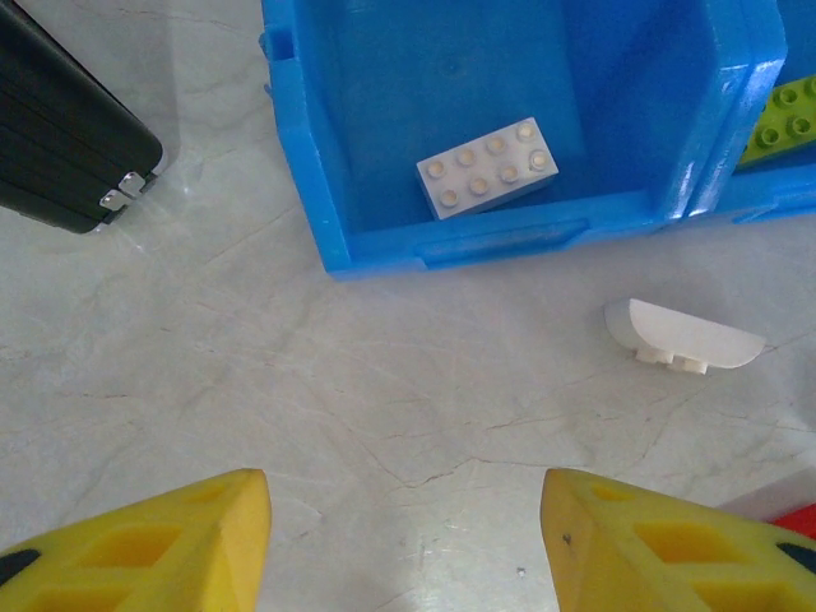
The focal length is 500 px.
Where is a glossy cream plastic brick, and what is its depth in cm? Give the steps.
Location: (500, 166)
Edge pixels: (427, 196), (548, 147)
Size in pixels = sqrt((548 - 427)**2 + (196 - 147)**2) = 131 px
Real size ~ 6.4 cm
Distance = focal length * real size / size in pixels = 500 * 6.4 / 131 = 24.4 cm
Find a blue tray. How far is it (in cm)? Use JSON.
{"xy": [647, 92], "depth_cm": 20.0}
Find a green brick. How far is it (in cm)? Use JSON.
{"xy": [786, 128], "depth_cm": 24.3}
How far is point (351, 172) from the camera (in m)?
0.265
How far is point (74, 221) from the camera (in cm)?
23.8
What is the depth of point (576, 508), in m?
0.076
